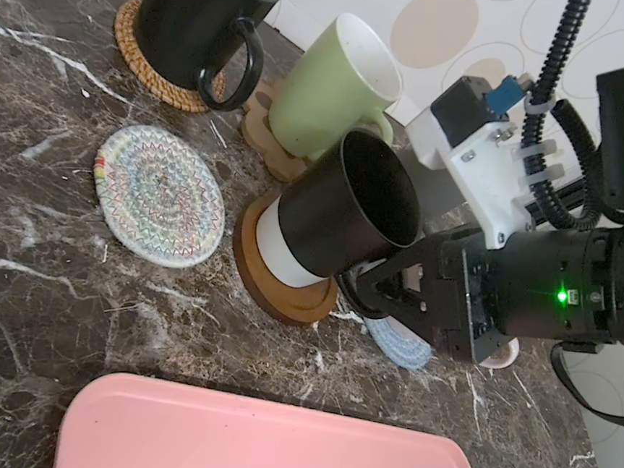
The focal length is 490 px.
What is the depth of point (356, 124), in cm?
42.3
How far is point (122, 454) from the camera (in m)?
0.270
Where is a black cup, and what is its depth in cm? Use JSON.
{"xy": [346, 207], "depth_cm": 31.6}
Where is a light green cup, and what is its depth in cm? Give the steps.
Location: (325, 91)
Opposite edges: (296, 63), (393, 141)
Span in the image = sqrt((393 - 296)^2 + (141 - 63)^2) = 124 px
True span: about 10.5 cm
Distance from the camera = focal length * true span / span in the image = 490 * 10.5 / 124 = 41.5 cm
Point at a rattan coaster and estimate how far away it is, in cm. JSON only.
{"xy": [137, 57], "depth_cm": 39.2}
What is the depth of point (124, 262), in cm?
32.1
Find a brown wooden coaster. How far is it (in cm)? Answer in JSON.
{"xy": [290, 301], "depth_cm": 39.0}
